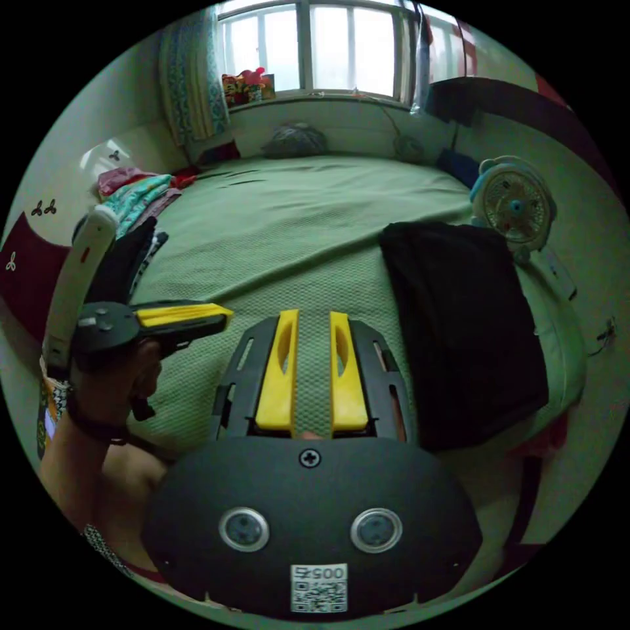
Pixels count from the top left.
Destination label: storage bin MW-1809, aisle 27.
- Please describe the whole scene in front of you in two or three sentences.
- A bed with a green cover fills most of the view, with a pile of clothes on the left and a black folded cloth item on the right near a small fan. Behind the bed is a bright window with patterned curtains and a red decoration on the sill. My gripper with yellow fingers is in the foreground, and a person's arm holds a similar device on the left.
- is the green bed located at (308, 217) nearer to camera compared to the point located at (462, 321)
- nope
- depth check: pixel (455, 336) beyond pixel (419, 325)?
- nope
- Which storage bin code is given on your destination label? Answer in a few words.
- Bin MW-1809
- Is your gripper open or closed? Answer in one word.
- Open
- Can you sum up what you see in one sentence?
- I see a bed with a green cover in a room with a window, with clothes, a black folded cloth item and a small fan on or around it, and grippers with yellow fingers in the foreground.
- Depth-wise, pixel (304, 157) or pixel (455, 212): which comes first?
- pixel (455, 212)
